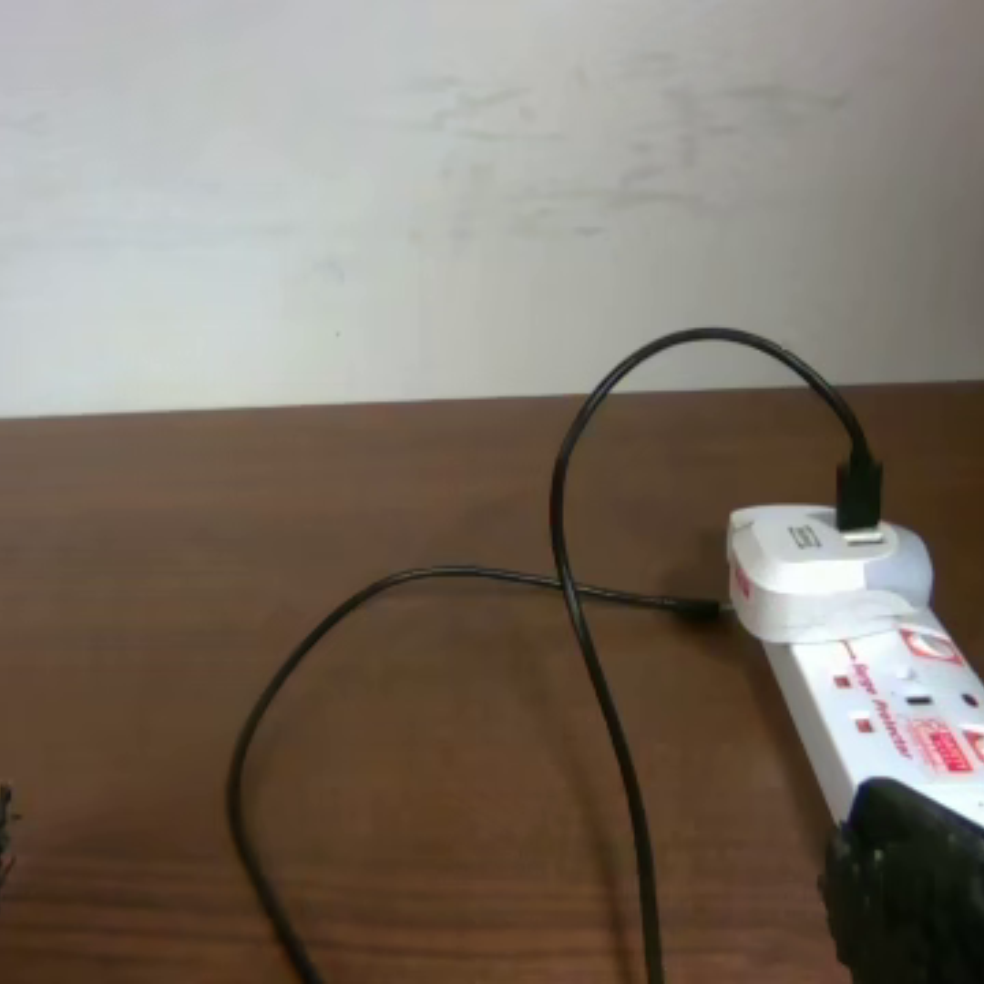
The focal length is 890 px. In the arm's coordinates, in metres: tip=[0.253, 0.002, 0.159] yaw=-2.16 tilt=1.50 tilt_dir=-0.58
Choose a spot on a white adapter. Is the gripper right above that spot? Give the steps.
White adapter: at (897, 712)
Going straight down, the gripper lands: below the picture
Gap right in the picture ≈ 0.152 m
Gap up in the picture ≈ 0.164 m
Picture right, in the arm's axes = (cos(yaw), sin(yaw)) = (cos(-2.16), sin(-2.16)) = (-0.556, -0.831)
Picture up, in the arm's axes = (-sin(yaw), cos(yaw)) = (0.831, -0.556)
Move = gap right × picture right + gap up × picture up = 0.152 × (-0.556, -0.831) + 0.164 × (0.831, -0.556) = (0.052, -0.217) m
New position = tip + move = (0.253, 0.002) + (0.052, -0.217) = (0.305, -0.215) m
Length of the move = √(0.052² + (-0.217)²) = 0.223 m
Lined up (within 0.02 m)? 0.223 ≥ 0.02, so no
